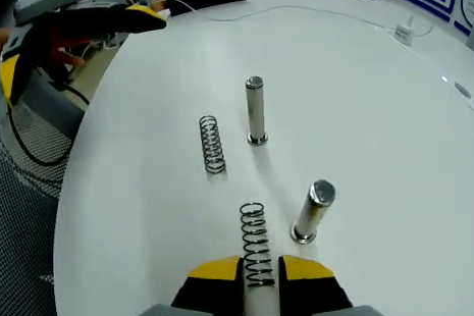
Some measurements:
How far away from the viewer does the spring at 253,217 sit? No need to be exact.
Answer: 14 centimeters.
